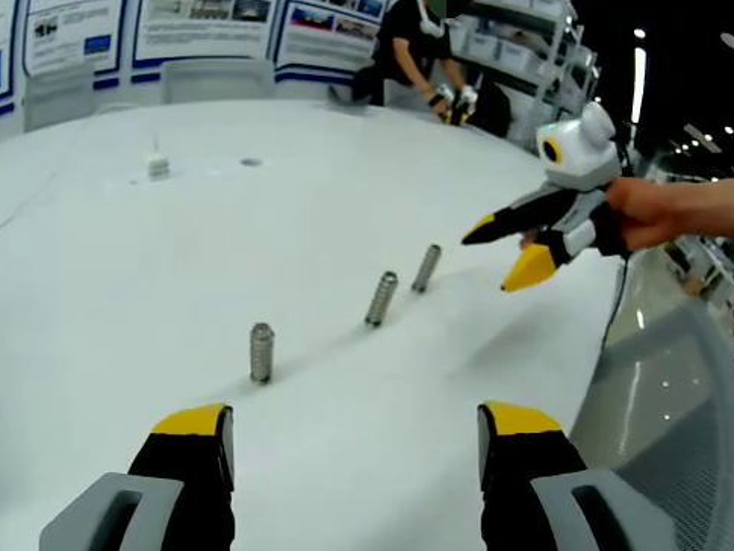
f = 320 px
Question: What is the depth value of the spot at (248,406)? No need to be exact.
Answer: roughly 20 cm

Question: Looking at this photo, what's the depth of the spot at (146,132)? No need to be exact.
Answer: roughly 55 cm

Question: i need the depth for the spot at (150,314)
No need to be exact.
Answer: roughly 23 cm

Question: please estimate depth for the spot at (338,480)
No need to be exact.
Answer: roughly 18 cm

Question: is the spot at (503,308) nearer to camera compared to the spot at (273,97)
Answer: yes

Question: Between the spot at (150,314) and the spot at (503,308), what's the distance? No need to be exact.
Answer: roughly 38 cm

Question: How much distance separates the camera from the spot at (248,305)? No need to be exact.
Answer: roughly 27 cm

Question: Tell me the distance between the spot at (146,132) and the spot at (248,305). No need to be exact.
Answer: roughly 59 cm

